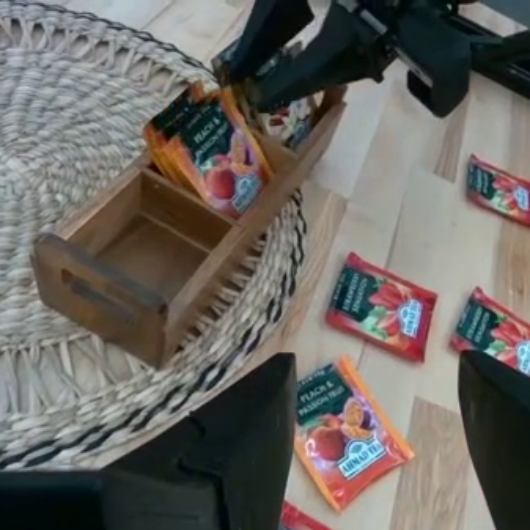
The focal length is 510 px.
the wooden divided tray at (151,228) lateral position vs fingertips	left by 127 mm
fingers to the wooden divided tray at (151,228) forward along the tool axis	221 mm
